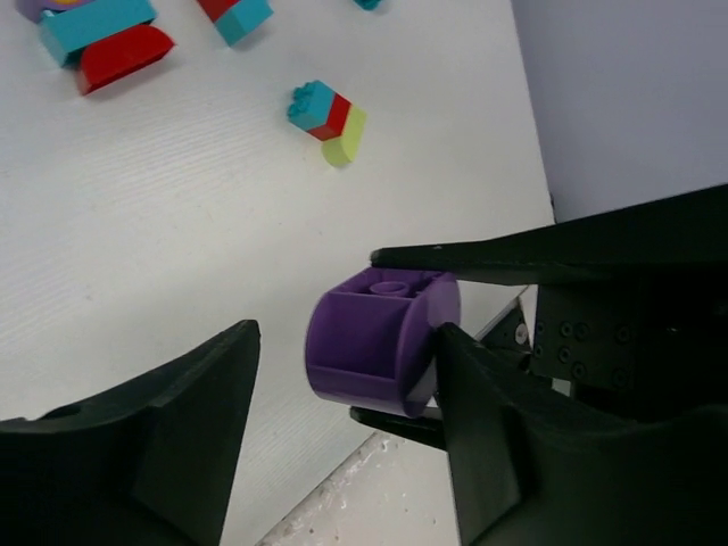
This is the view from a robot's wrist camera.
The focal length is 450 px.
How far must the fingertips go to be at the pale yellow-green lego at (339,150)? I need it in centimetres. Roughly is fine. The fingertips are 27 centimetres from the pale yellow-green lego at (339,150).
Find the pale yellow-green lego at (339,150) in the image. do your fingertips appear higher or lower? In the image, the fingertips appear lower than the pale yellow-green lego at (339,150).
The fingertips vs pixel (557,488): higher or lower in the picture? In the picture, the fingertips appear higher than pixel (557,488).
